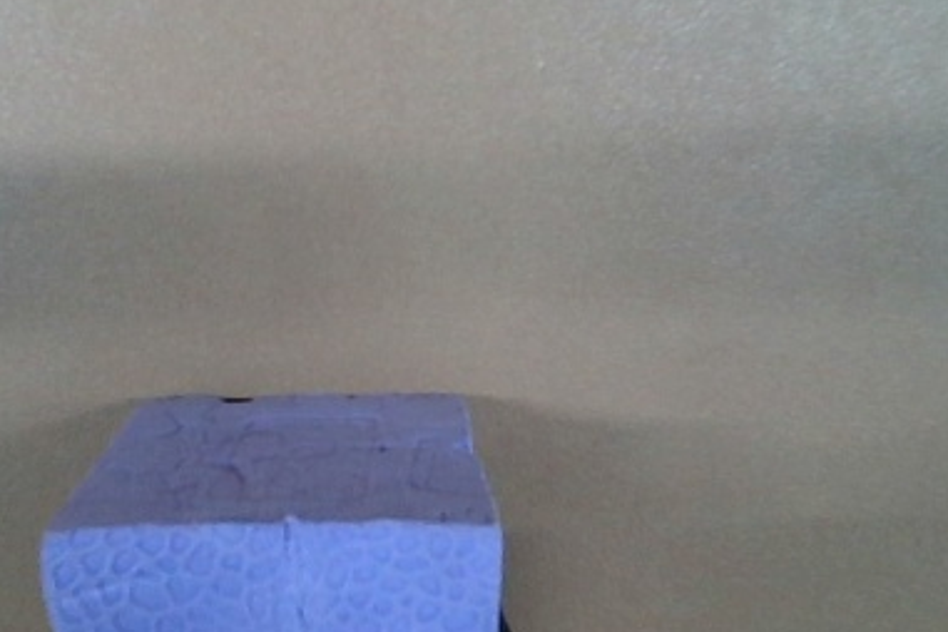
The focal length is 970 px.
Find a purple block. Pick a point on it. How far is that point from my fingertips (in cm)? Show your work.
Where the fingertips would meet: at (295, 603), depth ≈ 16.4 cm
Purple block: at (312, 528), depth ≈ 11.8 cm
Forward = object depth − fingertip depth = 11.8 − 16.4 = -4.6 cm
Right of the fingertips ≈ 0.5 cm
Down from the fingertips ≈ -2.6 cm
Distance = √(forward² + right² + down²) = √((-4.6)² + 0.5² + (-2.6)²) = 5.3 cm
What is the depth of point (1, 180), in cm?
17.5
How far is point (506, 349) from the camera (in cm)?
17.5
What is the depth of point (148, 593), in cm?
11.9
